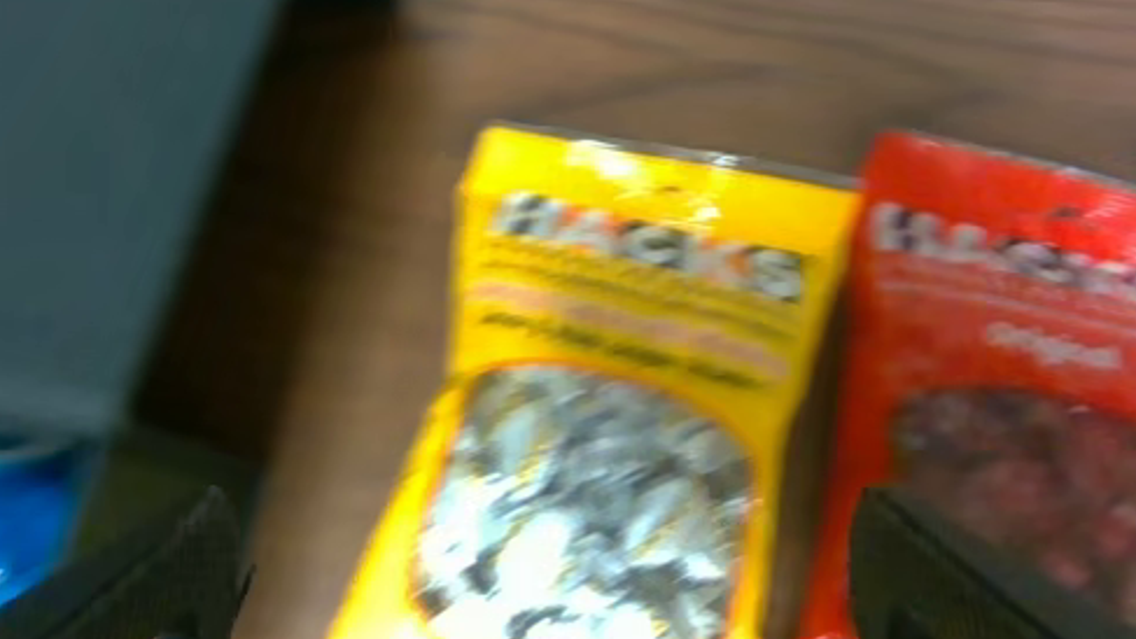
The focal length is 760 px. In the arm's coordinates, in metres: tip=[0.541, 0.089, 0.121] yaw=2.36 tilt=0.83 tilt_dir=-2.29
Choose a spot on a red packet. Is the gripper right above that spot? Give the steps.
Red packet: pixel (1055, 299)
Spot straight below the gripper: (561, 566)
Error right in the picture ≈ 0.134 m
Error up in the picture ≈ 0.067 m
Picture right, in the arm's axes = (cos(yaw), sin(yaw)) = (cos(2.36), sin(2.36)) = (-0.710, 0.704)
Picture up, in the arm's axes = (-sin(yaw), cos(yaw)) = (-0.704, -0.710)
Move = error right × picture right + error up × picture up = 0.134 × (-0.710, 0.704) + 0.067 × (-0.704, -0.710) = (-0.142, 0.047) m
New position = tip + move = (0.541, 0.089) + (-0.142, 0.047) = (0.399, 0.136) m
Length of the move = √((-0.142)² + 0.047²) = 0.150 m
Lined up (within 0.02 m)? 0.150 ≥ 0.02, so no
